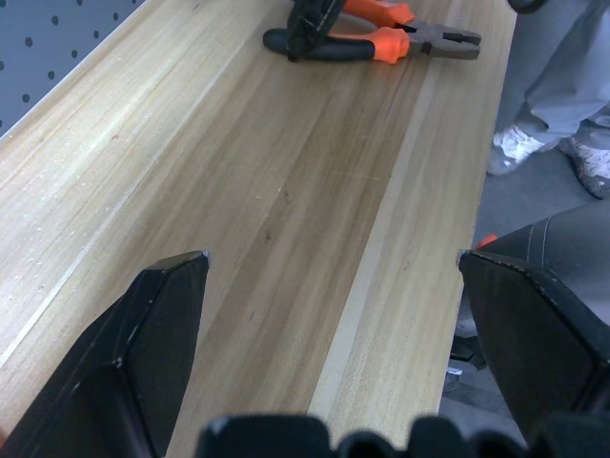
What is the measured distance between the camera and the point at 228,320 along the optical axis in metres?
0.183

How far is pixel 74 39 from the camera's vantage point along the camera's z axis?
25.3 cm

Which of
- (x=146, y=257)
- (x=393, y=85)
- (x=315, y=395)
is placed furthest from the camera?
(x=393, y=85)

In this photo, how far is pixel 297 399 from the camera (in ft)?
0.550

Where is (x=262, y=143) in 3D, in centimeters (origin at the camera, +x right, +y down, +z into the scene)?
(-2.7, -5.4, 23.5)

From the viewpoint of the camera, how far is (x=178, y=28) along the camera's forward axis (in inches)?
11.18

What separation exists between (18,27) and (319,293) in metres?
0.233

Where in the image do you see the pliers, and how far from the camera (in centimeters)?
(377, 39), 26.1 centimeters

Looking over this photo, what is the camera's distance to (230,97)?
0.827ft

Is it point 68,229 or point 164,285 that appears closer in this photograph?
point 164,285

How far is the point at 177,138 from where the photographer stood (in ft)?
0.769

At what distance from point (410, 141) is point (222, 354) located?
167 mm

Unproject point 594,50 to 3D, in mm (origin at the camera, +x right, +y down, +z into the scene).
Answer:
(620, -389, 806)

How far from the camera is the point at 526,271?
0.259 feet

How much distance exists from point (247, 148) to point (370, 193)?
80 mm

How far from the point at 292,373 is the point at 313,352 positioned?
13 mm

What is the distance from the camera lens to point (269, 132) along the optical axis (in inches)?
9.41
